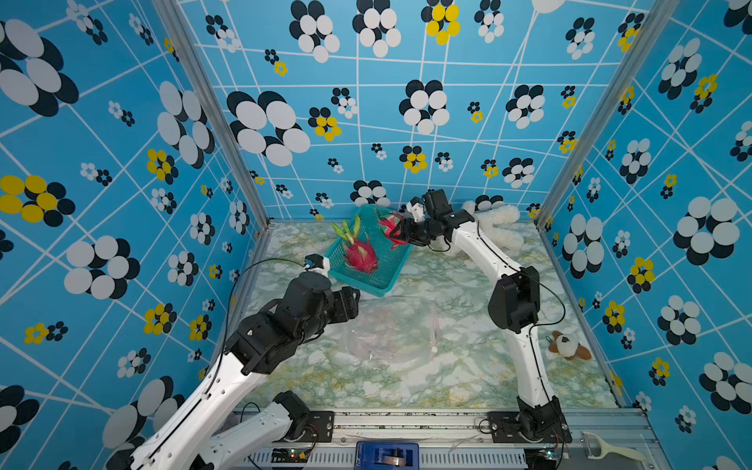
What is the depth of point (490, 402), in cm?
79.2
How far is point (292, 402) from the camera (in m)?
0.669
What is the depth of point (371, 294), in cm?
99.5
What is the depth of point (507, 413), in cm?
76.8
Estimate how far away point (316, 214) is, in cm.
125.7
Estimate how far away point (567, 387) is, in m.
0.816
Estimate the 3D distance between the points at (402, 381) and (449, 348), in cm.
17.4
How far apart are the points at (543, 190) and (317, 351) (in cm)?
102.7
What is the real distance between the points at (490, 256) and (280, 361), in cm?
46.9
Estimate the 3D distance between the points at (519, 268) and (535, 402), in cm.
30.5
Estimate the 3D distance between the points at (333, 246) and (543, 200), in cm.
87.7
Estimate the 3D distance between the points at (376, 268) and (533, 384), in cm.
58.3
